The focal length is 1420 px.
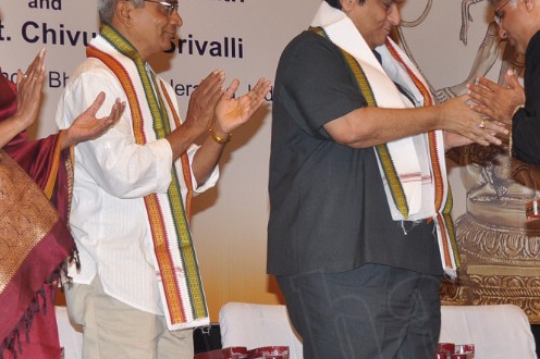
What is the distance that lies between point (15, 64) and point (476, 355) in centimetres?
193

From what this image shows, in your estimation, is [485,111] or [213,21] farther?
[213,21]

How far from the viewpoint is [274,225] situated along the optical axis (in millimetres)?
3960

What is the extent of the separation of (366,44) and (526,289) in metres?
1.93

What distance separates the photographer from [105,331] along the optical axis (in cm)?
375

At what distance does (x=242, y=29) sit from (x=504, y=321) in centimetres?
148

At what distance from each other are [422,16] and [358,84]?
6.22ft

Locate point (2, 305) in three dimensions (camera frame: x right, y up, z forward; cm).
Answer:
(-64, -30, 345)

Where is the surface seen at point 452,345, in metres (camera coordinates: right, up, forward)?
(0.60, -0.55, 4.61)

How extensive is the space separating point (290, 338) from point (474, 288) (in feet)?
3.88

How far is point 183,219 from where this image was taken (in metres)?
3.92

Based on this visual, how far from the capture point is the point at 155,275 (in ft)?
12.5

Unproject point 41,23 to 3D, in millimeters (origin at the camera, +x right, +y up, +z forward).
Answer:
(-806, 552, 5146)

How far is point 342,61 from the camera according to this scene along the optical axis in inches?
157

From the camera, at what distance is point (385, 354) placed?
12.6 feet

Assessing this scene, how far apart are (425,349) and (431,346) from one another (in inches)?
1.4

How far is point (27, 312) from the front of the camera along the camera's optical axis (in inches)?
137

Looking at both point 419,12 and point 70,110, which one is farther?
point 419,12

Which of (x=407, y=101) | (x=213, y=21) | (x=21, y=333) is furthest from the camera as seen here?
(x=213, y=21)

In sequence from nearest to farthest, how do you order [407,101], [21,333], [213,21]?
[21,333]
[407,101]
[213,21]

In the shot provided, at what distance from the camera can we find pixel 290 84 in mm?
3984

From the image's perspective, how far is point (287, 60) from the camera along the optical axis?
4019 mm

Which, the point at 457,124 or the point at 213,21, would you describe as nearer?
the point at 457,124
